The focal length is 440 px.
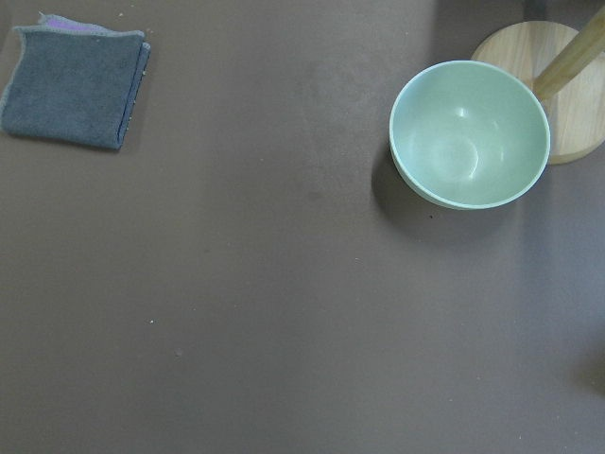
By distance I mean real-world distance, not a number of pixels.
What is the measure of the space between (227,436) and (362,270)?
0.596 feet

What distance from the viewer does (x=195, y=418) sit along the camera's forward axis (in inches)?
14.50

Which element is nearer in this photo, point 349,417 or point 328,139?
point 349,417

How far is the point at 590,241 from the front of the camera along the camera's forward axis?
1.303ft

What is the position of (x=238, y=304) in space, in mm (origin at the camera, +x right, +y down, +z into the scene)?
(-58, 70, 389)

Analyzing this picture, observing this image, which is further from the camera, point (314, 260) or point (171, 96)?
point (171, 96)

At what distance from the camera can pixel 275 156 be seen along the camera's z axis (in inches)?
16.46

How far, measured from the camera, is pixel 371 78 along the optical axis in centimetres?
43.5

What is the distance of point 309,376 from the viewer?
14.75 inches

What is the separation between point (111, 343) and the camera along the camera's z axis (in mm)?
383

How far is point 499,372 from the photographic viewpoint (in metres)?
0.374

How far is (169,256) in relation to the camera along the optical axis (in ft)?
1.308

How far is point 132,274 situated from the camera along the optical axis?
396 mm

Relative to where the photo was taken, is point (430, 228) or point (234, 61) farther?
point (234, 61)

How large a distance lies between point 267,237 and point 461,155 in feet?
0.643

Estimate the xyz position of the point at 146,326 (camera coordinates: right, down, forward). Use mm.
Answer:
(-138, 89, 385)

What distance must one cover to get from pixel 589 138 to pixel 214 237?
0.361 meters

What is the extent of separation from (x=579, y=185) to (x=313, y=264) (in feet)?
0.855

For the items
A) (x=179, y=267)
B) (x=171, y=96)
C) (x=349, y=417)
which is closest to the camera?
(x=349, y=417)

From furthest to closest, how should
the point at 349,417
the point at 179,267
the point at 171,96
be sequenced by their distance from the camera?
1. the point at 171,96
2. the point at 179,267
3. the point at 349,417

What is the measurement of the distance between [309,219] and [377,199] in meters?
0.067

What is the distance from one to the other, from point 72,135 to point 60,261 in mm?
119

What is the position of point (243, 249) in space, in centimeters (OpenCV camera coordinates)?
(-5.5, 2.2, 39.9)
